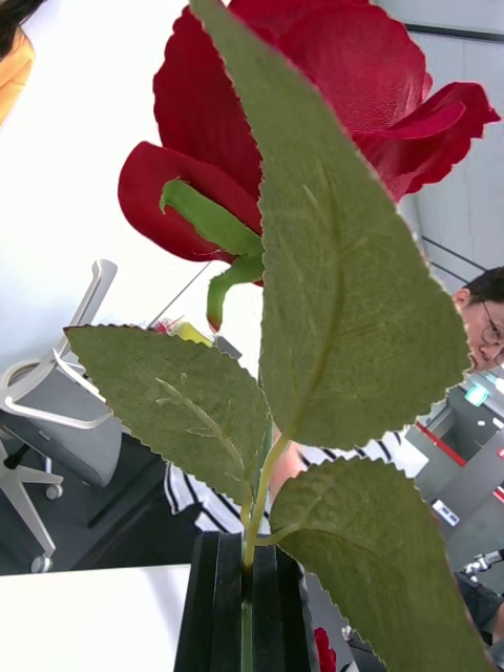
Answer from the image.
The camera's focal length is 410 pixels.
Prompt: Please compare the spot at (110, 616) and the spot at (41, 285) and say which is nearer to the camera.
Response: the spot at (110, 616)

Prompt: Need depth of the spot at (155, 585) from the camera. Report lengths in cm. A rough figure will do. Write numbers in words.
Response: seventy-one centimetres

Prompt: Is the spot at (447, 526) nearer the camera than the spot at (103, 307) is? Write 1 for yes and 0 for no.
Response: 0

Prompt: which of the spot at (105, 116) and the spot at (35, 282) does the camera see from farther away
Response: the spot at (35, 282)

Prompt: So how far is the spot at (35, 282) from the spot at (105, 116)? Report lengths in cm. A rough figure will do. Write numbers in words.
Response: seventy-seven centimetres

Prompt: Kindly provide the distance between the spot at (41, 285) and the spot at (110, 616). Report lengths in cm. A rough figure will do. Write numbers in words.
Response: one hundred fifty-eight centimetres

